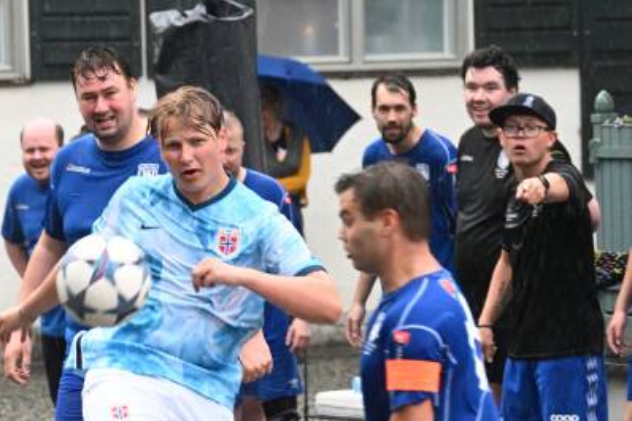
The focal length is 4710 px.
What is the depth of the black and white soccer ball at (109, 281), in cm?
1298.4
